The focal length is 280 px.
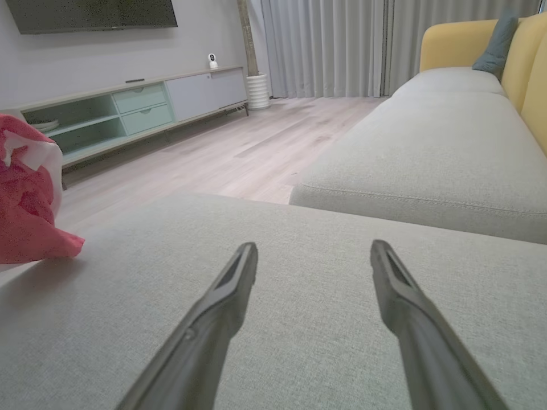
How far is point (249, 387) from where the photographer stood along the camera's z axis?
207 mm

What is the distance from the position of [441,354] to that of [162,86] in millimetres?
2683

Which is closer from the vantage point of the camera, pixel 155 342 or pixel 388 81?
pixel 155 342

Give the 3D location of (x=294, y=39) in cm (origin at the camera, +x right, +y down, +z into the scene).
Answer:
(28.1, -211.5, 372.1)

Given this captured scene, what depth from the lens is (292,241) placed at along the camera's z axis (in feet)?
1.22

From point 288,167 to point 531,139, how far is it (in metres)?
1.20

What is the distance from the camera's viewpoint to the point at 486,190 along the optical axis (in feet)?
1.53

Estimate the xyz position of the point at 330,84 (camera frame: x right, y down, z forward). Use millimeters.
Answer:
(751, -1568, 3716)

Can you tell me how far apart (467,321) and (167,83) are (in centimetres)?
261.9

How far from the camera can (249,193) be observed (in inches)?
57.23

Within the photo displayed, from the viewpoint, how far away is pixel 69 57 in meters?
2.17

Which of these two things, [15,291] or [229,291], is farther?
[15,291]

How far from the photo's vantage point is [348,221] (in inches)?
16.14

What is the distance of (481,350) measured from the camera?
0.19m

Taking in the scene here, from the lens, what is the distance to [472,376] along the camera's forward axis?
0.05 m

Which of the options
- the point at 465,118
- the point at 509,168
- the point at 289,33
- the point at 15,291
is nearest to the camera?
the point at 15,291

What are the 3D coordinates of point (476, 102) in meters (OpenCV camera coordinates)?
(0.782, -0.403, 1.017)

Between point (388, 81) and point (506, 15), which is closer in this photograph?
point (506, 15)

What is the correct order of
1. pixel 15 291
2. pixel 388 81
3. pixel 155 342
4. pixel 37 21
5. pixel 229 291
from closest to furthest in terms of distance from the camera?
pixel 229 291 < pixel 155 342 < pixel 15 291 < pixel 37 21 < pixel 388 81

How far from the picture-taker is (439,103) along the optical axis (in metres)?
1.04

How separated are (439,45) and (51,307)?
284.6 centimetres

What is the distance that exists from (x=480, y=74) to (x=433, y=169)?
167.5 centimetres

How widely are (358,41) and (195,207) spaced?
354.7cm
